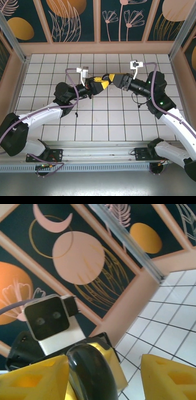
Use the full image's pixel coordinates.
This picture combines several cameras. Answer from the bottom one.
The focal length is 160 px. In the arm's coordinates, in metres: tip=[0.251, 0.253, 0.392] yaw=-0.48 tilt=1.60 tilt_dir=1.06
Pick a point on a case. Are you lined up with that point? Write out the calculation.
Case: pixel (89, 375)
Where the gripper would land, going straight down: (104, 363)
Offset right in the image ≈ -0.008 m
Offset up in the image ≈ -0.006 m
Image right, in the arm's axes = (cos(yaw), sin(yaw)) = (cos(-0.48), sin(-0.48)) = (0.887, -0.462)
Image up, in the arm's axes = (-sin(yaw), cos(yaw)) = (0.462, 0.887)
Move = offset right × image right + offset up × image up = -0.008 × (0.887, -0.462) + (-0.006) × (0.462, 0.887) = (-0.010, -0.002) m
New position = tip + move = (0.251, 0.253) + (-0.010, -0.002) = (0.241, 0.251) m
Length of the move = √((-0.010)² + (-0.002)²) = 0.010 m
Lined up (within 0.02 m)? 0.010 < 0.02, so yes
